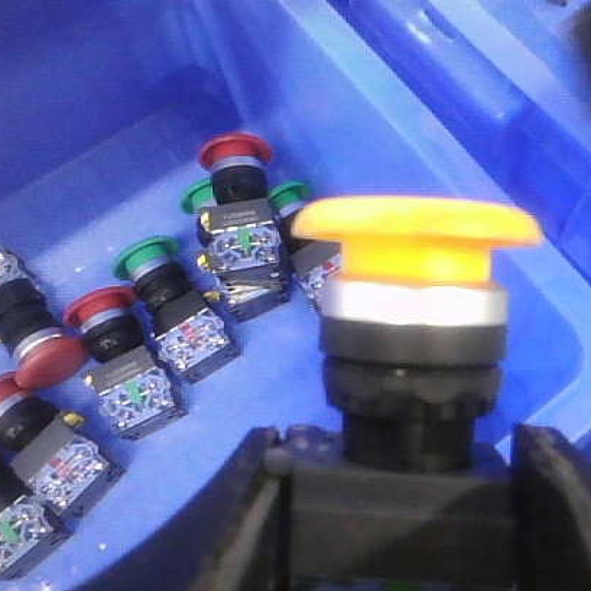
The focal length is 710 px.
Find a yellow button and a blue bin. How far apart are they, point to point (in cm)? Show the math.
Yellow button: pixel (399, 239), depth ≈ 10.4 cm
Blue bin: pixel (77, 109), depth ≈ 41.0 cm
Gap in the image plane ≈ 21.2 cm
Depth gap = 41.0 - 10.4 = 30.6 cm
Distance = sqrt(gap in the image plane^2 + depth gap^2) = sqrt(21.2^2 + 30.6^2) = 37.2 cm
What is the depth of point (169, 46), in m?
0.42
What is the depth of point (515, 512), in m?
0.10
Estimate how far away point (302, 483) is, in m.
0.10
